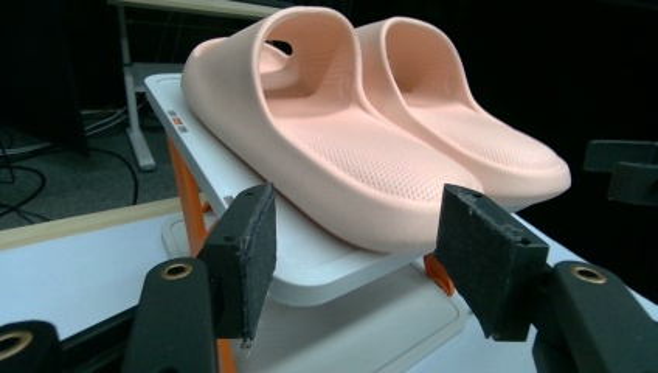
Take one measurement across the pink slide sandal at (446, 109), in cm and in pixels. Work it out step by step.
True size: about 16.1 cm
Opposite edges: (367, 25), (533, 202)
Size in the image = sqrt((533 - 367)^2 + (202 - 25)^2) = 243 px
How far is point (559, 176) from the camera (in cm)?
19.0
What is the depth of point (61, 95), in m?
1.278
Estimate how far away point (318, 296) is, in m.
0.134
